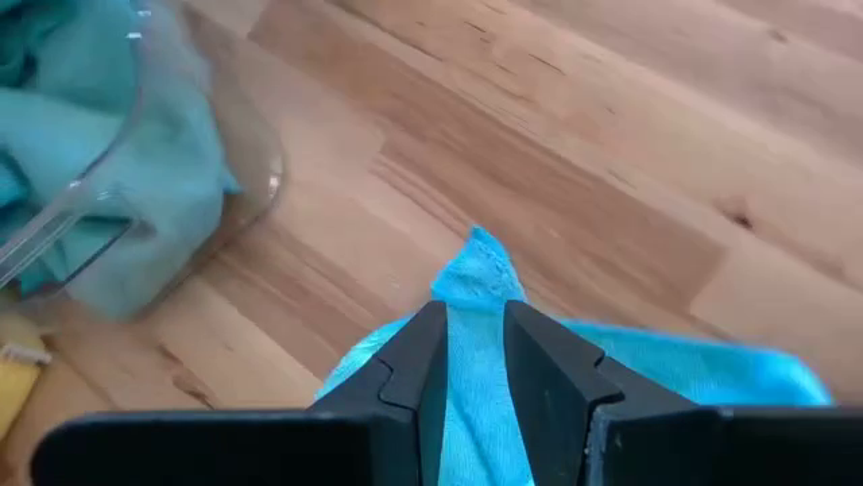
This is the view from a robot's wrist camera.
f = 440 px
Quick one: in the image, is the yellow cloth located at column 19, row 332 right of the teal towel located at column 718, row 373 or left of it?
Left

Along the gripper's pointing axis, does a displacement of 10 inches bring the fingertips beyond the plane level with the yellow cloth located at column 19, row 332? (Y/N)
Y

